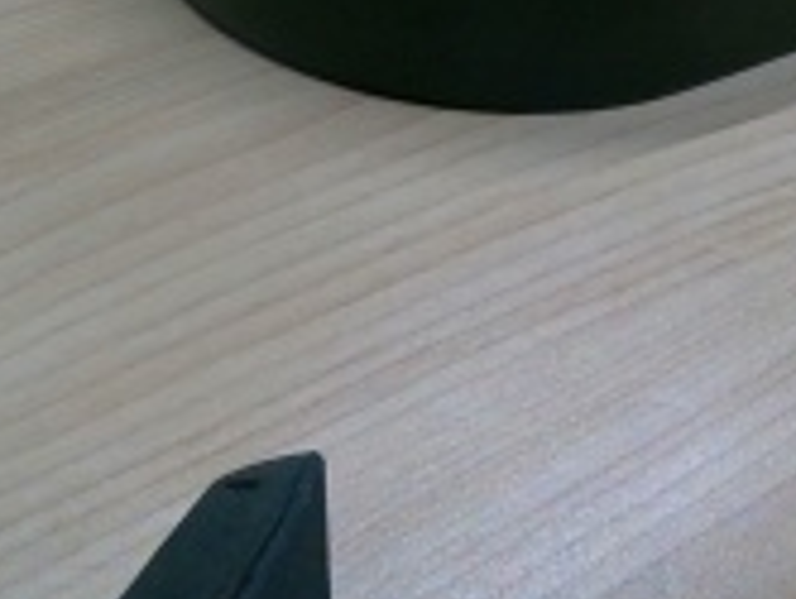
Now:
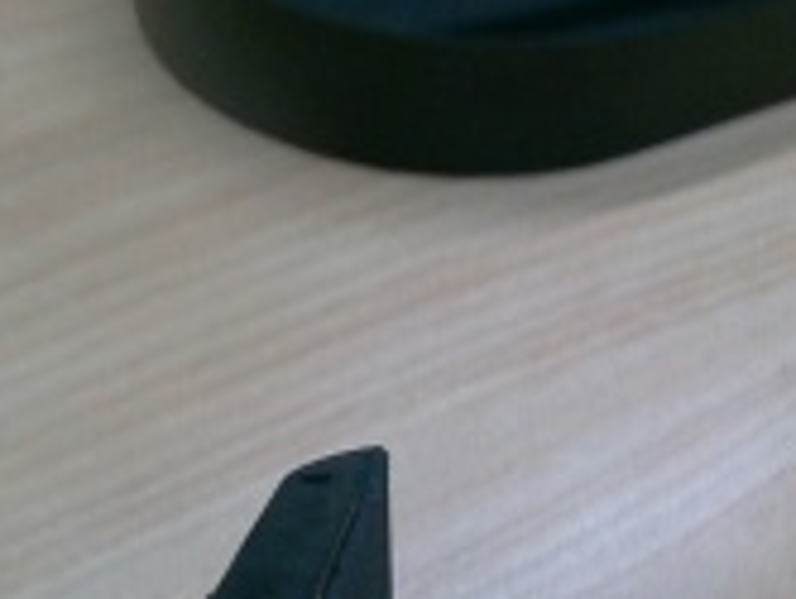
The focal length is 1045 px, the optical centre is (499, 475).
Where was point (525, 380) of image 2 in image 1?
[607, 317]
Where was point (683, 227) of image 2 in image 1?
[751, 159]
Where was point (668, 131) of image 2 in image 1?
[726, 62]
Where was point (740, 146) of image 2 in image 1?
out of view
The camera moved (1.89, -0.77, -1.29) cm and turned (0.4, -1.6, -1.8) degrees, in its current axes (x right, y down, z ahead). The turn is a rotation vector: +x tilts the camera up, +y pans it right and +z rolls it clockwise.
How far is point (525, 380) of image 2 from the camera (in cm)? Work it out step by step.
In image 1: (607, 317)
Lens distortion: small
With the camera's turn undone = (607, 317) rotated by (-0.4, 1.6, 1.8) degrees = (641, 328)
Disparity in x = 641 - 525 = 116 px
Pixels from centre = 641 - 499 = 142 px
Depth = (focal length * move right - pixels from centre * move ahead) / disparity = (1045 * 1.89 - 142 * (-1.29)) / 116 = (1975.05 - (-183.18)) / 116 = 2158.23 / 116 = 18.6 cm
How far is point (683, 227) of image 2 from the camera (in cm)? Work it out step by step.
In image 1: (751, 159)
Lens distortion: small
With the camera's turn undone = (751, 159) rotated by (-0.4, 1.6, 1.8) degrees = (791, 173)
Disparity in x = 791 - 683 = 108 px
Pixels from centre = 791 - 499 = 292 px
Depth = (focal length * move right - pixels from centre * move ahead) / disparity = (1045 * 1.89 - 292 * (-1.29)) / 108 = (1975.05 - (-376.68)) / 108 = 2351.73 / 108 = 21.8 cm
